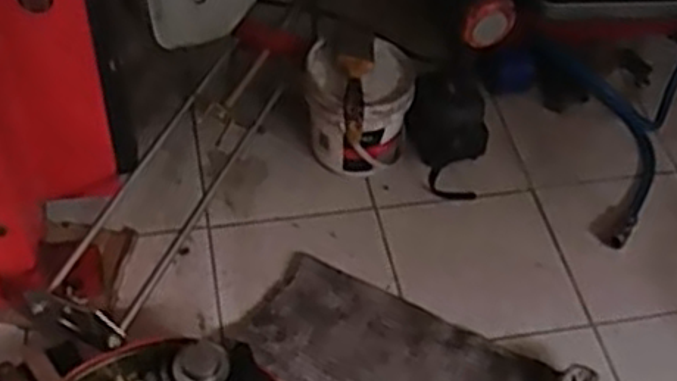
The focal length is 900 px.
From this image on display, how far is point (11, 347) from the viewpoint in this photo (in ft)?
3.02

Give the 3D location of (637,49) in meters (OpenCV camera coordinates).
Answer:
(0.431, -0.203, 1.290)

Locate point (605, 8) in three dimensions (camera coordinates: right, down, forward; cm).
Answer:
(32.9, -22.5, 110.7)

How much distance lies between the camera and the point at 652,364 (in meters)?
0.94

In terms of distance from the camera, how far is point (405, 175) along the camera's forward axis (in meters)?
1.09

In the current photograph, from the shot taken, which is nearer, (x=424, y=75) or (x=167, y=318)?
(x=167, y=318)

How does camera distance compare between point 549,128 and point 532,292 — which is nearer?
point 532,292

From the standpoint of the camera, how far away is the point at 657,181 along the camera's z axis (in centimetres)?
111.7

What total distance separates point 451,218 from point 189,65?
15.83 inches

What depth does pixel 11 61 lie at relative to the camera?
0.86 m

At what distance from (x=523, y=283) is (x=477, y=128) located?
0.651 ft

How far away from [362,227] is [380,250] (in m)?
0.04

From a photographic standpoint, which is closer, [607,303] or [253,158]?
[607,303]

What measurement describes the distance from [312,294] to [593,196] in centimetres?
37.7

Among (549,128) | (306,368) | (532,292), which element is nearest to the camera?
(306,368)

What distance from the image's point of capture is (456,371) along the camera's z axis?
3.002ft

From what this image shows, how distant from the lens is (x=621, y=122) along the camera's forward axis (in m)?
1.18

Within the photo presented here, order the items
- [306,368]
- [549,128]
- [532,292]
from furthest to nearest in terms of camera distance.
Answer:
[549,128] > [532,292] > [306,368]

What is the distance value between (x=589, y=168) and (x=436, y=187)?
20.5cm

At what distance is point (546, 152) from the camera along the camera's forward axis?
1145 mm

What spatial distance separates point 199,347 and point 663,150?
0.66 meters

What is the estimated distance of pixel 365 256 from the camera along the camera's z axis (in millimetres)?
1026

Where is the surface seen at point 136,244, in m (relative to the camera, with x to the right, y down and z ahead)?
(-0.227, 0.061, 1.017)
